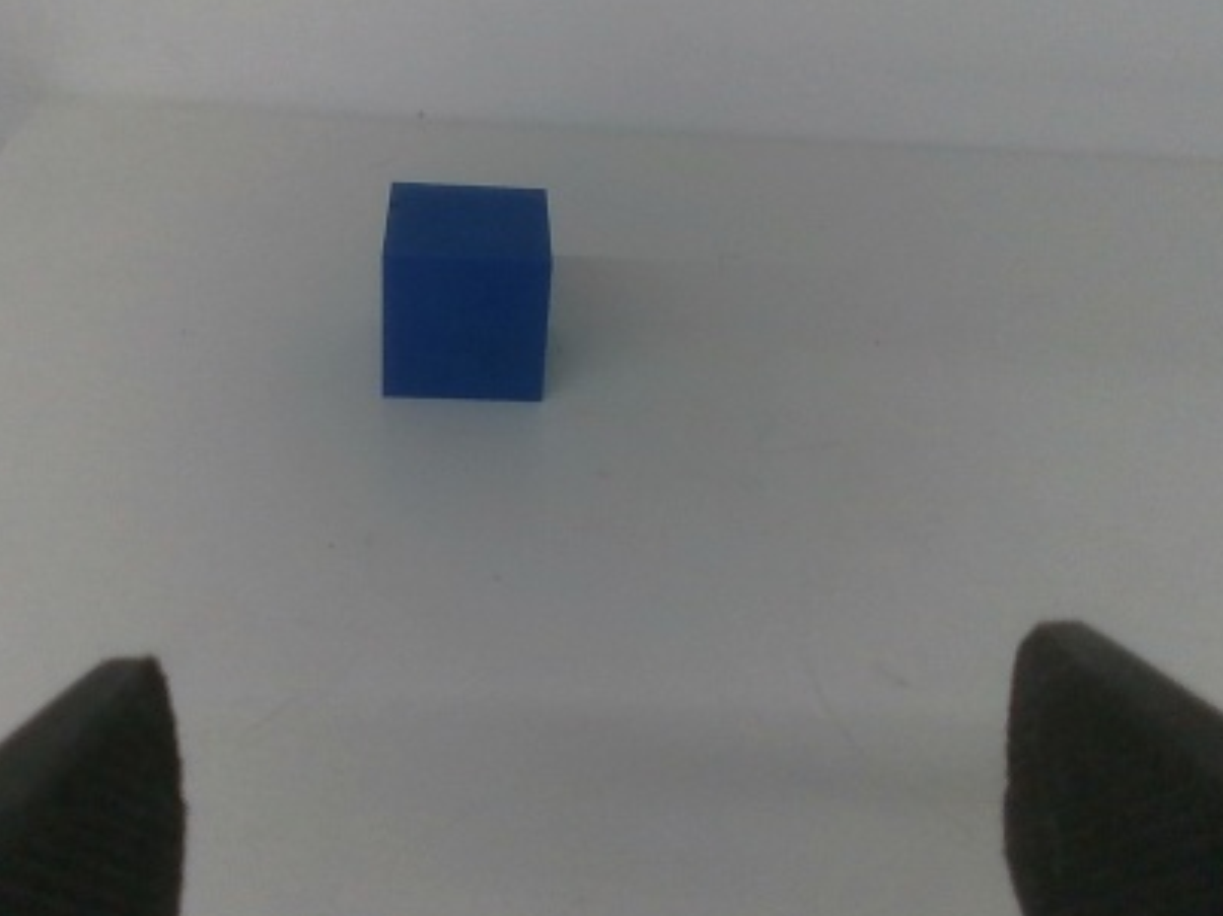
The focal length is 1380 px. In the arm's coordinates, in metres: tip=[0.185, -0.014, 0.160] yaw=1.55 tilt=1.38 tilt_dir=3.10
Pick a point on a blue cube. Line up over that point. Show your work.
Blue cube: at (466, 293)
Where the gripper would land: below the picture
Gap right in the picture ≈ -0.023 m
Gap up in the picture ≈ 0.282 m
Picture right, in the arm's axes = (cos(yaw), sin(yaw)) = (cos(1.55), sin(1.55)) = (0.021, 1.000)
Picture up, in the arm's axes = (-sin(yaw), cos(yaw)) = (-1.000, 0.021)
Move = gap right · picture right + gap up · picture up = -0.023 · (0.021, 1.000) + 0.282 · (-1.000, 0.021) = (-0.282, -0.017) m
Goal = tip + move = (0.185, -0.014) + (-0.282, -0.017) = (-0.097, -0.031) m
Length of the move = √((-0.282)² + (-0.017)²) = 0.283 m
Lined up to begin with (within 0.02 m)? 0.283 ≥ 0.02, so no
